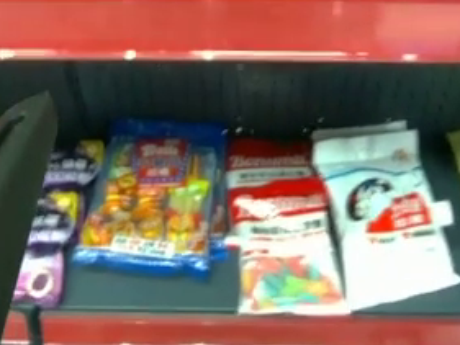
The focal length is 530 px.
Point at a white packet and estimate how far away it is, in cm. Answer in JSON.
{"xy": [388, 218], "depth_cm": 64.8}
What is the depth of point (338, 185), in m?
0.67
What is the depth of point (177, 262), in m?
0.62
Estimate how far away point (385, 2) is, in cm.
30.6
